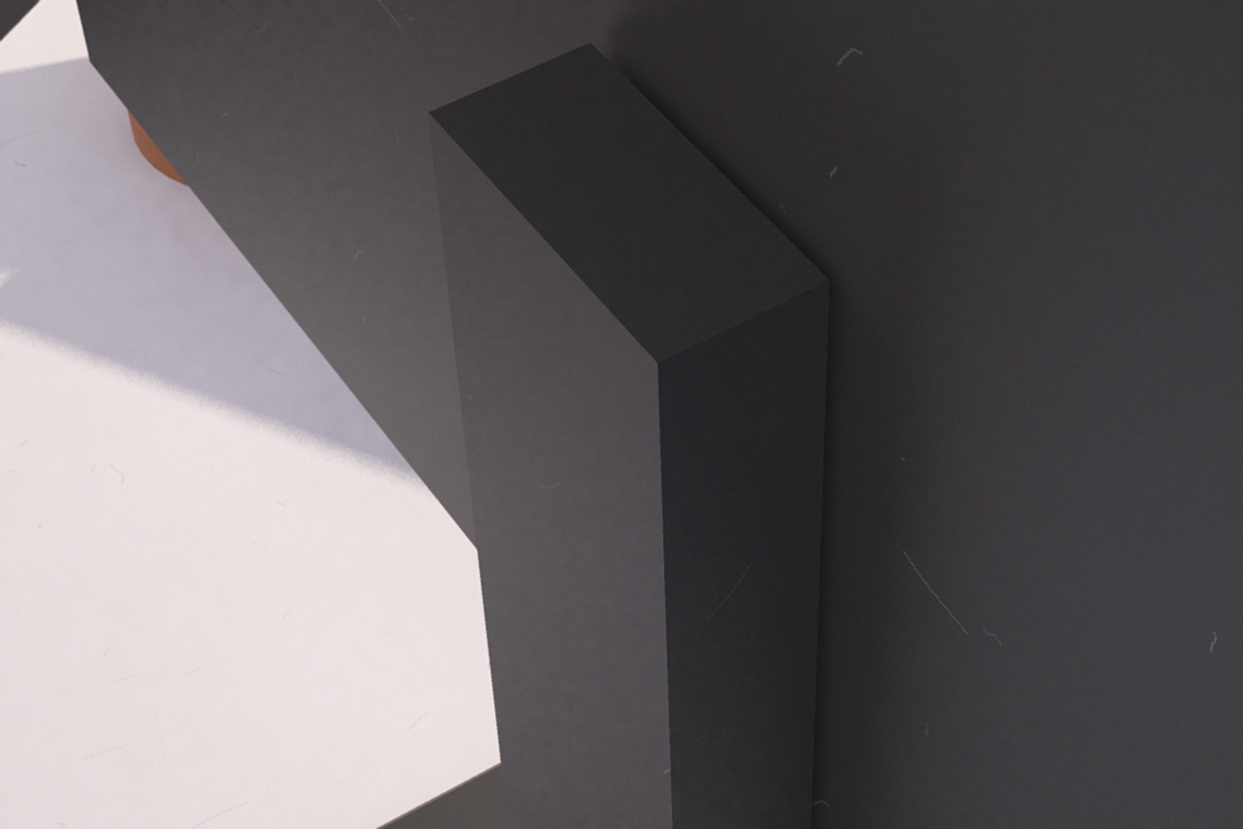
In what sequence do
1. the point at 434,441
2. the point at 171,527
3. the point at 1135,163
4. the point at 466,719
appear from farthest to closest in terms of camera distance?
the point at 171,527 → the point at 466,719 → the point at 434,441 → the point at 1135,163

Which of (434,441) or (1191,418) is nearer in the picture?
(1191,418)

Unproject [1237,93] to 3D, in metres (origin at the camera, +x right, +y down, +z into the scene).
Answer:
(0.056, -0.029, 0.243)

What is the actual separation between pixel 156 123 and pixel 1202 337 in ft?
1.186

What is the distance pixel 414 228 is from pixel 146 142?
0.318m

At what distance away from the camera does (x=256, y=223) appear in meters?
0.549

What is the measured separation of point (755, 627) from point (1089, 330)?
3.88 inches

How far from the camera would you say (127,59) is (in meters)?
0.583

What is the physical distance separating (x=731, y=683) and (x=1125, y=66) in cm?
14.1

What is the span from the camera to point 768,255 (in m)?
0.331

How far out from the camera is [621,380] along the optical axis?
0.332 meters

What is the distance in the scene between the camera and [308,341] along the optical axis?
718 mm

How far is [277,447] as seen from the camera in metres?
0.692

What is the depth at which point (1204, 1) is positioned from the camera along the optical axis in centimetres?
24.2

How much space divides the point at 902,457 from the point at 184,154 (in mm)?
280

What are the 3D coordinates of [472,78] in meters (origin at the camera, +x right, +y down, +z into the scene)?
(-0.023, -0.051, 0.408)

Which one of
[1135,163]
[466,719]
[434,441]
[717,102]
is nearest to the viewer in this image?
[1135,163]

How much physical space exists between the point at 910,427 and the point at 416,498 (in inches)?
14.19

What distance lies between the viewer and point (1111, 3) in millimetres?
254

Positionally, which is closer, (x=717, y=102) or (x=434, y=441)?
(x=717, y=102)

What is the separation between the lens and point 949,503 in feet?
1.079

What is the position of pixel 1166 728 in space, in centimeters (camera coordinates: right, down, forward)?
(6.2, 3.6, 30.5)

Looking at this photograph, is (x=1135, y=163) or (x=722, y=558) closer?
(x=1135, y=163)
